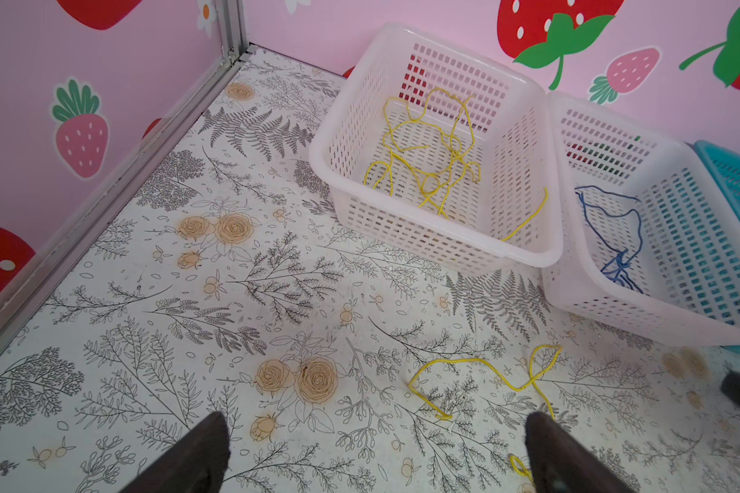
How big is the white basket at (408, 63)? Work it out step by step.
Physical size ≈ 26.6 cm
Opposite edges: (330, 108), (559, 199)
Size in the image = √((559 − 330)² + (199 − 108)²) = 246 px
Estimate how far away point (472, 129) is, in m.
0.534
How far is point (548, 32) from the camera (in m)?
0.480
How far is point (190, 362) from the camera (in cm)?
27.0
